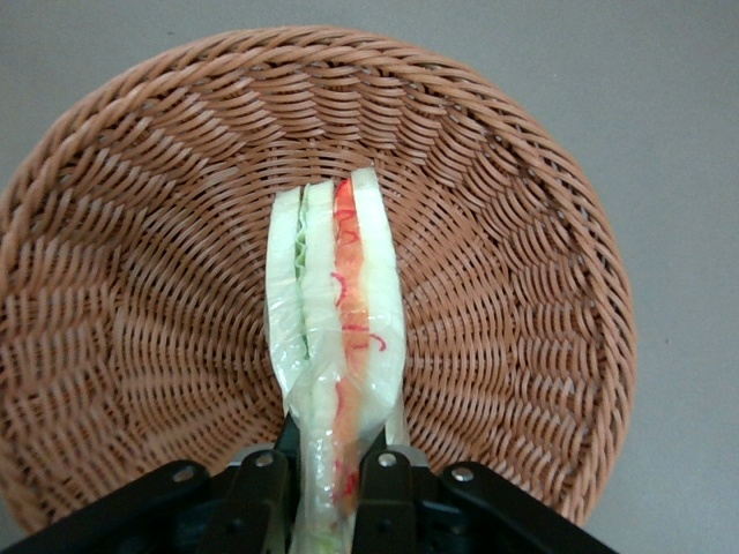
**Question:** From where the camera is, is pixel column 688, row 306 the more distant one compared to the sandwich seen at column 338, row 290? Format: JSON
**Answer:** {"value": true}

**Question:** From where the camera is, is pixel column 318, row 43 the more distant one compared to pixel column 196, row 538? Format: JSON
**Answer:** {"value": true}

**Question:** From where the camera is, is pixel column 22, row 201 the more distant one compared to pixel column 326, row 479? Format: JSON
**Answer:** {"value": true}

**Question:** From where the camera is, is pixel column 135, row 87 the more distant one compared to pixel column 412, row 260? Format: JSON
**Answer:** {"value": false}

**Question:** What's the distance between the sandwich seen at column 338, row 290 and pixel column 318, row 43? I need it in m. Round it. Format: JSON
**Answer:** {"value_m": 0.11}

